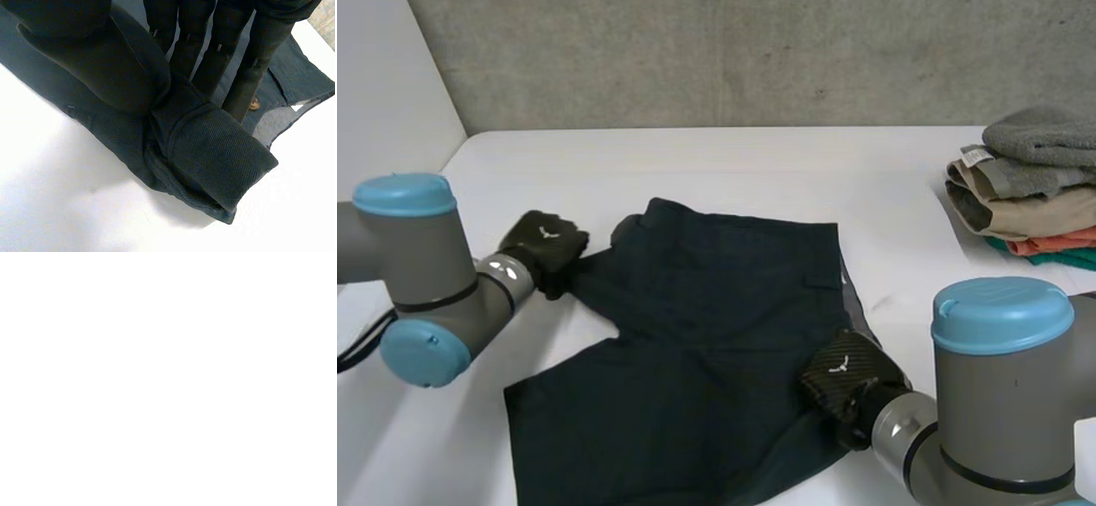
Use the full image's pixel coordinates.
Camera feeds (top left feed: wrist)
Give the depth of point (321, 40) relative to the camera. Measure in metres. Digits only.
0.574

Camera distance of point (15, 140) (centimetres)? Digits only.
19.1

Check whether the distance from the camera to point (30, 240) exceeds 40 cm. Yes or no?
No.

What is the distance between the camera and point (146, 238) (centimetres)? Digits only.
18.9

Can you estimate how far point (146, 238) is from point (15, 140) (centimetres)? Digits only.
15.2

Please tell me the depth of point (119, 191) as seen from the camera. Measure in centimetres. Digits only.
19.8

